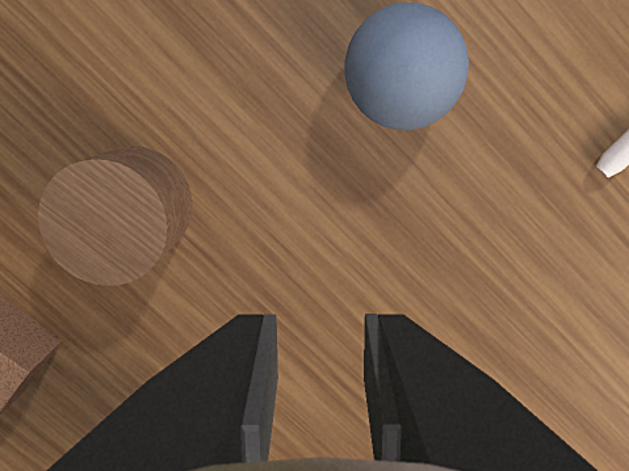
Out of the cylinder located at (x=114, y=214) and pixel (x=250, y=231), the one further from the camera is pixel (x=250, y=231).
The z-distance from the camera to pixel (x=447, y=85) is 10.9 inches.
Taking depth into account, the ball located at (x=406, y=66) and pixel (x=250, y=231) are 5.1 inches apart.
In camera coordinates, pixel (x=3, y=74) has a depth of 13.2 inches.
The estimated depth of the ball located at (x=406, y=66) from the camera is 10.6 inches.
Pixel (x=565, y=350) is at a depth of 14.2 inches.
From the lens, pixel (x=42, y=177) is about 13.8 inches away.
